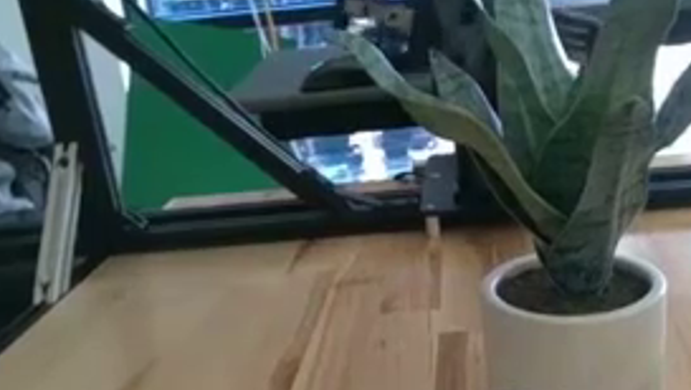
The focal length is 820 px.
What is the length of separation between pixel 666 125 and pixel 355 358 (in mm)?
261

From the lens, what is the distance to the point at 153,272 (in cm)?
76.3

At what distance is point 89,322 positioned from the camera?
2.182 feet

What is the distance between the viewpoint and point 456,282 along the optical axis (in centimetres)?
63.9

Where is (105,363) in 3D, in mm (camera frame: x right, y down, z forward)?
(-165, 118, 586)

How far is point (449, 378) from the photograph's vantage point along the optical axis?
49.0cm

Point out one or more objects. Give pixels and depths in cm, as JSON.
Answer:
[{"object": "plant", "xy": [573, 287], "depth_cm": 40.3}]

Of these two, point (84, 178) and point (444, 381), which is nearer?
point (444, 381)

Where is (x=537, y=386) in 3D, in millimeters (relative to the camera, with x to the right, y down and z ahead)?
(96, 95, 394)

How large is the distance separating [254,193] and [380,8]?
0.361m

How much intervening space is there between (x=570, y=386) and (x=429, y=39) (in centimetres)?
26.3

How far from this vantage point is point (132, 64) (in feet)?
2.550

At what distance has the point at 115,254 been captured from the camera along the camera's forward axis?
82.4cm

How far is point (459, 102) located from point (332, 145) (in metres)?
0.800

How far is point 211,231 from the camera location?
2.675ft

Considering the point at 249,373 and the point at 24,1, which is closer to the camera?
the point at 249,373

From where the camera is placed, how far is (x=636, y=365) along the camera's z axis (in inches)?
15.23

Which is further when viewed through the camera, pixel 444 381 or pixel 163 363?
pixel 163 363
